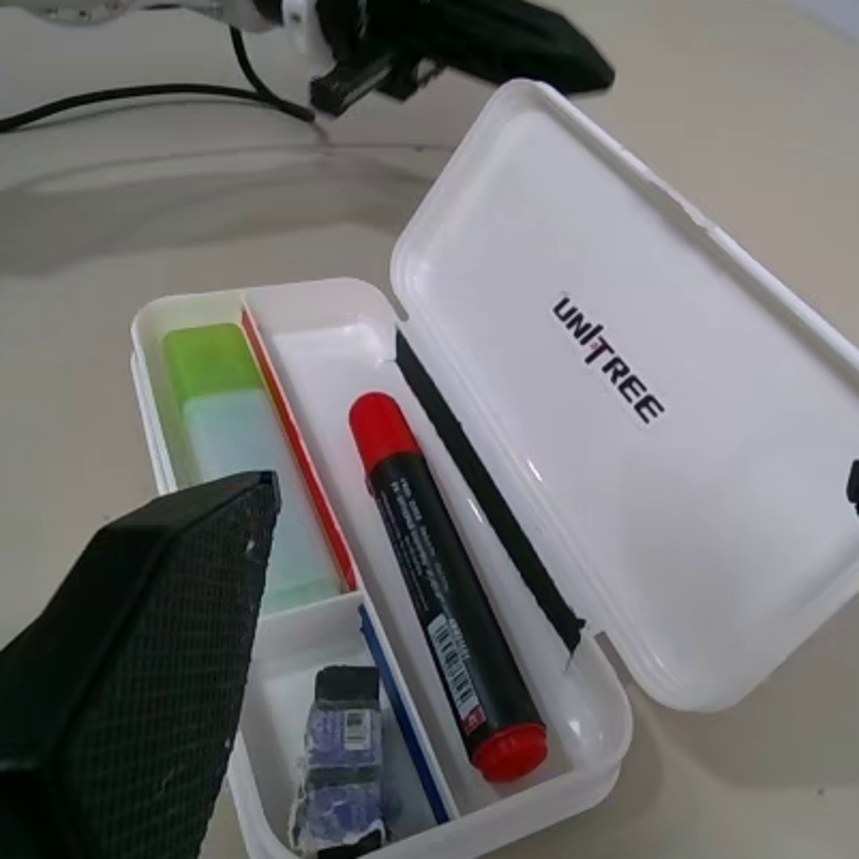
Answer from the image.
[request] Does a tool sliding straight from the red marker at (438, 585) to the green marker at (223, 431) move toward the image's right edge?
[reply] no
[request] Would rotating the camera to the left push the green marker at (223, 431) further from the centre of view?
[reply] no
